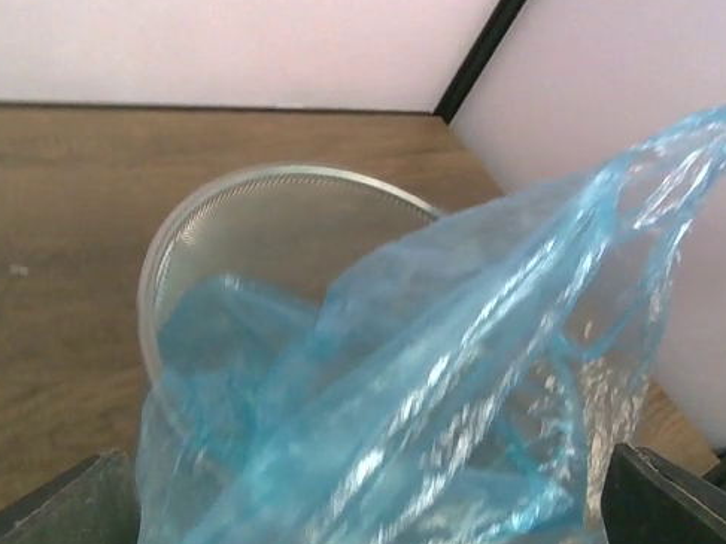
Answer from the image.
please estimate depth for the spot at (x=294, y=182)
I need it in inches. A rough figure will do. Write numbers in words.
Fourteen inches.
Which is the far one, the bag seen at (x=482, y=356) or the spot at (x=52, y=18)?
The spot at (x=52, y=18).
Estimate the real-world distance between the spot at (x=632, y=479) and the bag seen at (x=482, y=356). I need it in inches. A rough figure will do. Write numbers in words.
Five inches.
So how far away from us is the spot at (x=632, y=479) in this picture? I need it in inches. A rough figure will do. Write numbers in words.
Three inches.
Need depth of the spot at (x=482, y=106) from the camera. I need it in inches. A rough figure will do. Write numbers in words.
Forty-two inches.
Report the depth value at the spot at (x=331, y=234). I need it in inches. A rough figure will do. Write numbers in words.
Fifteen inches.
